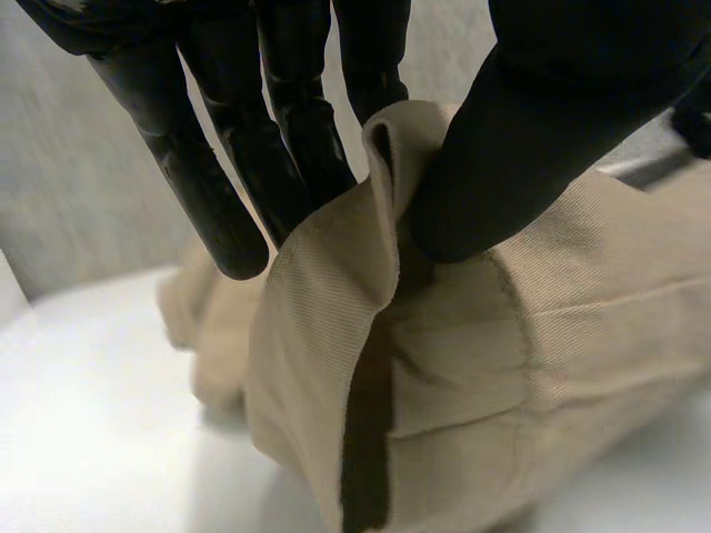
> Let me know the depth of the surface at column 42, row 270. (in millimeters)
672
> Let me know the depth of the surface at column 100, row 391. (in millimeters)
410
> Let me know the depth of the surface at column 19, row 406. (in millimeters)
404
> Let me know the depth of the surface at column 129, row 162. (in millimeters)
651
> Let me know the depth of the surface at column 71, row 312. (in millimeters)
600
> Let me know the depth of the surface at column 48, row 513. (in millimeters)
285
